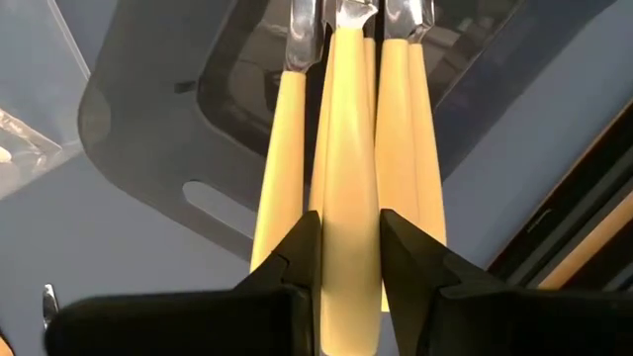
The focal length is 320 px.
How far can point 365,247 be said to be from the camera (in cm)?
9.5

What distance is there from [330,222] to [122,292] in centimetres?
23.8

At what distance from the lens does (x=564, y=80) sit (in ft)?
0.556

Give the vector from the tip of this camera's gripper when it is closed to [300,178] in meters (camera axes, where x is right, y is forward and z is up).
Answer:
(-0.017, 0.018, 0.018)

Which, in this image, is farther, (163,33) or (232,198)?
(232,198)

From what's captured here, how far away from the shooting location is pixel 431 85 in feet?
0.577

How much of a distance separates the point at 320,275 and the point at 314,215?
0.060 ft

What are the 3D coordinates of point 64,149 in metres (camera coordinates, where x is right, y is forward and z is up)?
(-0.166, 0.210, 0.019)

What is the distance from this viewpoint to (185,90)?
189 mm

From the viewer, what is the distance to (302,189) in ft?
0.421

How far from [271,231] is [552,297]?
0.095 m

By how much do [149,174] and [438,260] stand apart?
0.199 m

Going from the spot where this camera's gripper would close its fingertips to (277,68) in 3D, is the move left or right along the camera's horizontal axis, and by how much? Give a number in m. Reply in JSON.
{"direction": "left", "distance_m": 0.032}

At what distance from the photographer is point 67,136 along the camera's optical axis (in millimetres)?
206

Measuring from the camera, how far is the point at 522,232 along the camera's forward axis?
0.204m

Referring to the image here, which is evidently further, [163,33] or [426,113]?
[163,33]

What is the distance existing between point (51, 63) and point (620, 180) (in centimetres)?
33.2

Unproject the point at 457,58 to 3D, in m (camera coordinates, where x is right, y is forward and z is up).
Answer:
(0.075, 0.170, 0.064)

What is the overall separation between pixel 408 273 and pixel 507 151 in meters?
0.148

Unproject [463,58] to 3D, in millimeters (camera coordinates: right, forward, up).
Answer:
(79, 169, 63)

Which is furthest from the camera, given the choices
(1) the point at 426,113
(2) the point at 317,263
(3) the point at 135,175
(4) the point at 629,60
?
(3) the point at 135,175

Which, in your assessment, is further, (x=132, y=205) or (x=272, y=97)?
(x=132, y=205)

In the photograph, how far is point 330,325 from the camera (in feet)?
0.304

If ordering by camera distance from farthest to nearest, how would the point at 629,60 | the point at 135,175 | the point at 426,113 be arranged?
the point at 135,175 > the point at 629,60 > the point at 426,113

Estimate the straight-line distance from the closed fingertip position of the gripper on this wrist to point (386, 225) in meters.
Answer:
0.019

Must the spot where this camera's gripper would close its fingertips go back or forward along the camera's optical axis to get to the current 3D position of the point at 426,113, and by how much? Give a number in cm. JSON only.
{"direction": "forward", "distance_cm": 2.0}

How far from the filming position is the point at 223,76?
18.4 cm
